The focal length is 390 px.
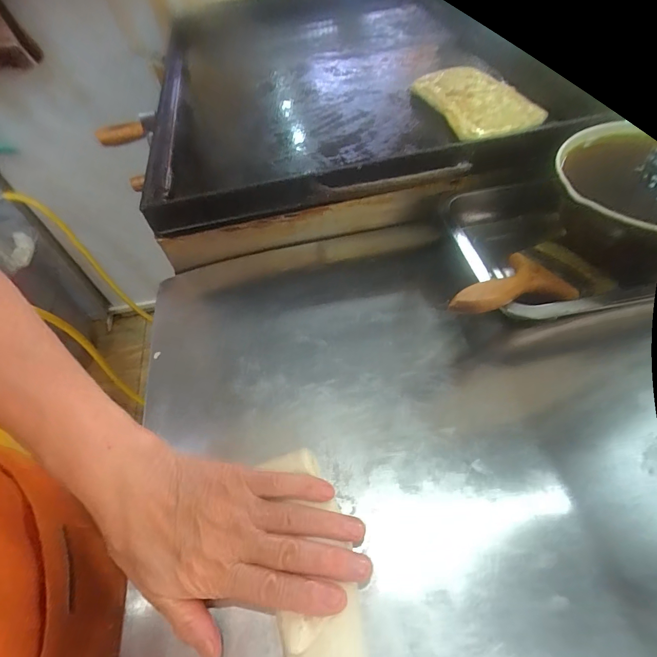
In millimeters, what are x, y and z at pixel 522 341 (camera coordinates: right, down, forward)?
(186, 12, 374)

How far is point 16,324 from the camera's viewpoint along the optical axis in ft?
0.749

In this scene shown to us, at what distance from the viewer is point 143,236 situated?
118.6 cm

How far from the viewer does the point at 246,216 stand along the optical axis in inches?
16.18

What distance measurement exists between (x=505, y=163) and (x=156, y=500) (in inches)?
17.27

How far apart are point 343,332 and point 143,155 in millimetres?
930

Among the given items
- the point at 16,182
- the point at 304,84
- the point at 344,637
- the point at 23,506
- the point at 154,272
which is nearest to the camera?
the point at 344,637

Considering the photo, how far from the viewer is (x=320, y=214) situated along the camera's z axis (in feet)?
1.392

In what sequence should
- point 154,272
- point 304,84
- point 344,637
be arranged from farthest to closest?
point 154,272 > point 304,84 > point 344,637

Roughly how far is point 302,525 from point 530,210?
0.398 metres

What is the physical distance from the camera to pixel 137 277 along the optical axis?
4.363ft

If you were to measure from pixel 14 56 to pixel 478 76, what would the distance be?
2.841ft

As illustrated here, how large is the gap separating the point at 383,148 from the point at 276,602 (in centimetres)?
45.6

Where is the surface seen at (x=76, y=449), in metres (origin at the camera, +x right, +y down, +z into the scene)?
(-0.148, 0.071, 0.228)

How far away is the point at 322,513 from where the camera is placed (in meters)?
0.259

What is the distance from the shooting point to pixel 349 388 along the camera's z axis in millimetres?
340

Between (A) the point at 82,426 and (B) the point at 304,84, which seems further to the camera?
(B) the point at 304,84

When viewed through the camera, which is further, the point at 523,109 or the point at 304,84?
the point at 304,84

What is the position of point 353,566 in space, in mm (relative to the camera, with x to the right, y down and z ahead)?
(15, 146, 239)

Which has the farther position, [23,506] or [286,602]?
[23,506]

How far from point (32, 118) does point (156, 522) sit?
117.0 cm

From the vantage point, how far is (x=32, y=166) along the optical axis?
3.440 ft

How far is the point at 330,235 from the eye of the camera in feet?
1.476
